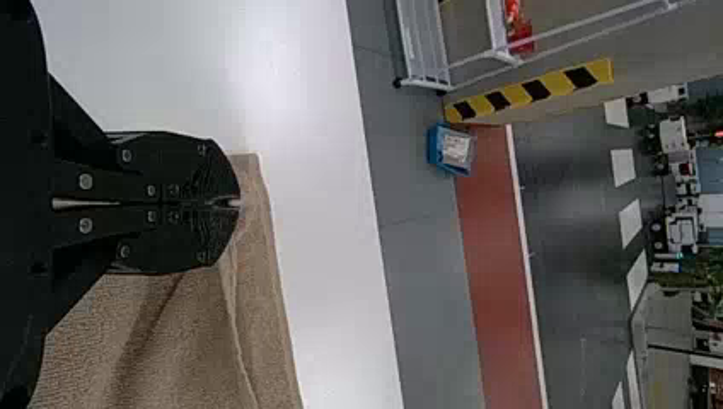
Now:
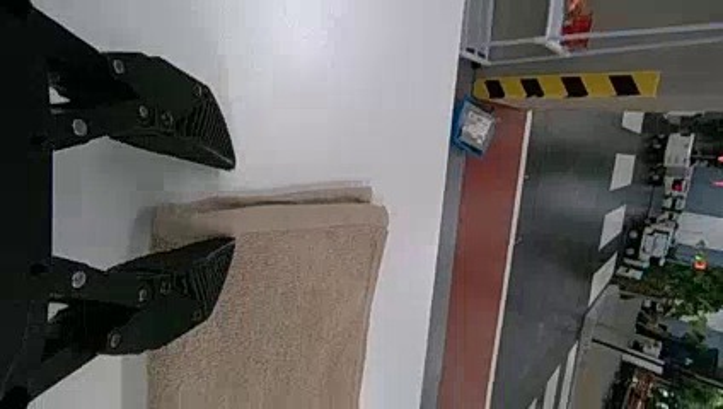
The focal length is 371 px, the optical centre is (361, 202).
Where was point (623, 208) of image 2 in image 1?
[636, 203]
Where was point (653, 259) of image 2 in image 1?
[685, 248]
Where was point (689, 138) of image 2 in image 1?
[680, 122]
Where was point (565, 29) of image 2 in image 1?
[510, 38]
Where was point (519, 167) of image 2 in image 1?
[512, 181]
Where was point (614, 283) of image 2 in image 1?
[652, 281]
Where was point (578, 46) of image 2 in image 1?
[527, 52]
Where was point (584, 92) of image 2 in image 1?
[546, 93]
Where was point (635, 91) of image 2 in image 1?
[592, 80]
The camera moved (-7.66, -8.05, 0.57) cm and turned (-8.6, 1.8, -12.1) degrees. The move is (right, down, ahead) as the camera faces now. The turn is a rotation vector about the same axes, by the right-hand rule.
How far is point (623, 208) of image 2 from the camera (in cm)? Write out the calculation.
Match in image 1: (636, 203)
Lens distortion: small
Corrected for the turn = (636, 203) rotated by (8.6, -1.8, 12.1) degrees = (618, 203)
Parallax in x = 618 - 623 = -5 px, too small to triangulate
Depth ≈ 677.0 cm
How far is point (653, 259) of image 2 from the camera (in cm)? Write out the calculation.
Match in image 1: (685, 248)
Lens distortion: small
Corrected for the turn = (685, 248) rotated by (8.6, -1.8, 12.1) degrees = (649, 255)
Parallax in x = 649 - 653 = -4 px, too small to triangulate
Depth ≈ 766.9 cm
